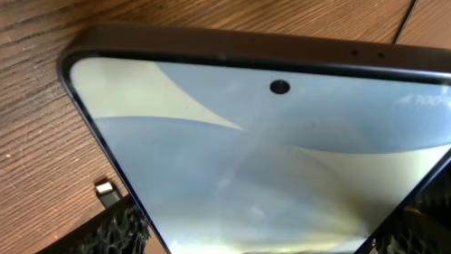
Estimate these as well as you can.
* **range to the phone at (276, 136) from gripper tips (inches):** 1.7
